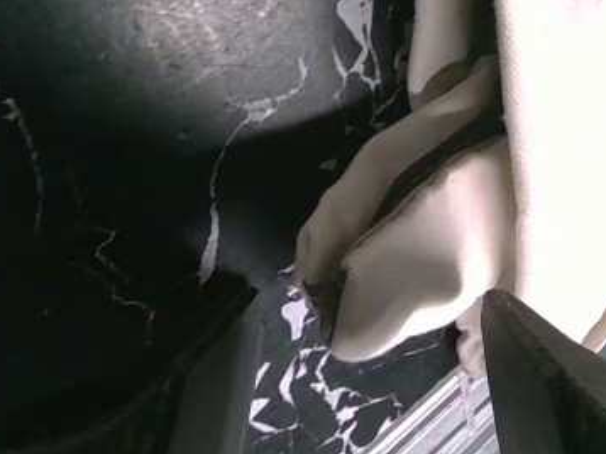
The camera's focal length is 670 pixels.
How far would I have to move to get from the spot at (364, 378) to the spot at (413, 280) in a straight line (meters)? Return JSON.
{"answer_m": 0.082}
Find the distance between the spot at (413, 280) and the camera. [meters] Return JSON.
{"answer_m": 0.133}
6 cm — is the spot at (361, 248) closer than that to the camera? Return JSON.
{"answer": false}
